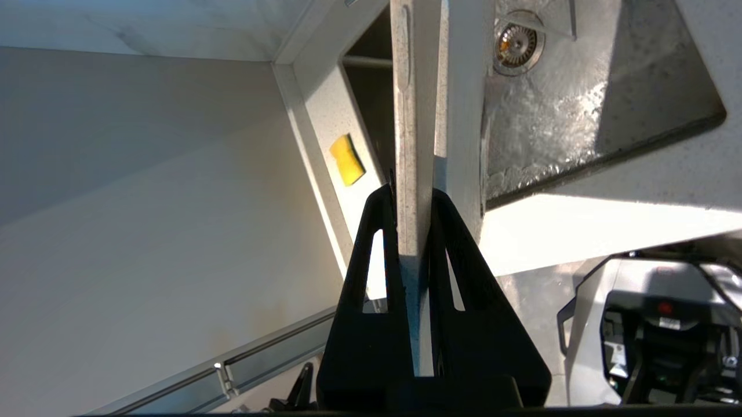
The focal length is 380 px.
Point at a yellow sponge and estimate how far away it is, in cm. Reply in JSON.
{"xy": [341, 149], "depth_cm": 80.2}
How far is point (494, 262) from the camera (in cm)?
58.2
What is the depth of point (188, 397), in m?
0.633
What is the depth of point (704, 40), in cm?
36.4
